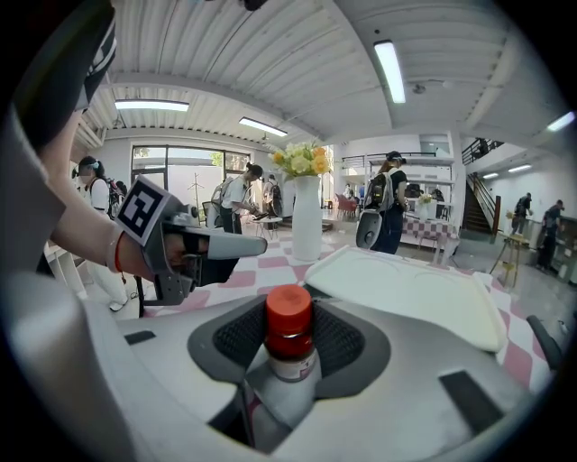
The camera depth at the bottle at (288, 343) is eight centimetres.
The depth of pixel (183, 139) is two hundred seventy-eight centimetres.
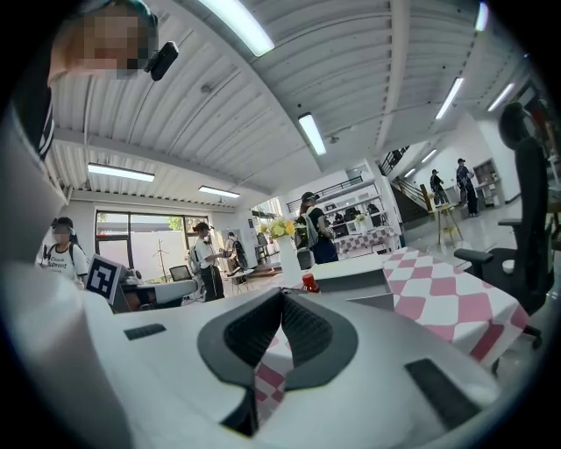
The camera depth at pixel (175, 233) is three hundred forty-eight centimetres.
The depth of the bottle at (309, 281) is thirty-two centimetres.
